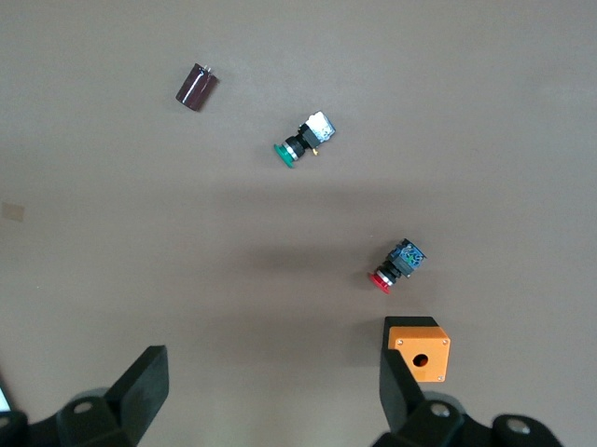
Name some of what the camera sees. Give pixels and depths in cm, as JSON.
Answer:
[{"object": "green-capped switch", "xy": [302, 142], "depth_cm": 47.1}, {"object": "red-capped switch", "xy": [396, 264], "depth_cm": 50.6}]

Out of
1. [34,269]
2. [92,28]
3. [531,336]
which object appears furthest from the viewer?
[531,336]

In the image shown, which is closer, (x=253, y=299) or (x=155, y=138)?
(x=155, y=138)

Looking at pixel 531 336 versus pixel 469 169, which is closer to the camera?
pixel 469 169

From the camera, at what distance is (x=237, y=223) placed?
0.516 meters

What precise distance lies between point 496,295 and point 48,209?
2.201ft

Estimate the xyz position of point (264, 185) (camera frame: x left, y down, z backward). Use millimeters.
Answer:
(51, -54, -502)

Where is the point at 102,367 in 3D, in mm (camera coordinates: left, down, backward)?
(317, 228, -571)

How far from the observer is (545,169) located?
0.503 meters

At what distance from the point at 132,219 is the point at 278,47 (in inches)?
12.11

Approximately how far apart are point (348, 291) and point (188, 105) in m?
0.342

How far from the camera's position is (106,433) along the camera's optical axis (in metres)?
0.097

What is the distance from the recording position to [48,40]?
0.451 m

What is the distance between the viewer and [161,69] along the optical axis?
0.462 metres

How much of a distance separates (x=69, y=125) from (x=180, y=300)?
0.286m

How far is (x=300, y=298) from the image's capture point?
0.546 m

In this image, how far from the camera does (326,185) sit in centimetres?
50.4

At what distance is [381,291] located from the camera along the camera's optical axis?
54.6 centimetres
